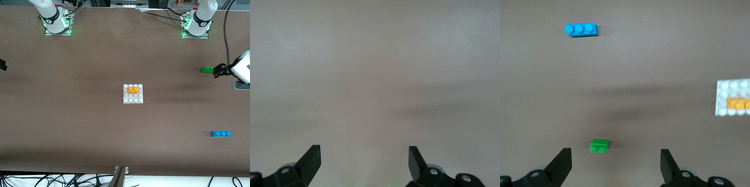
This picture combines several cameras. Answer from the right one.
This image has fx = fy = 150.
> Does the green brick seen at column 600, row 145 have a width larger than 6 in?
No
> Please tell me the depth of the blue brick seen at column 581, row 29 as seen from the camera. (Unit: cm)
46.1
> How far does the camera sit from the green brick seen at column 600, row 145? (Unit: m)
0.567
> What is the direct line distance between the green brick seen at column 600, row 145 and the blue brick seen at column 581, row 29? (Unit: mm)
408
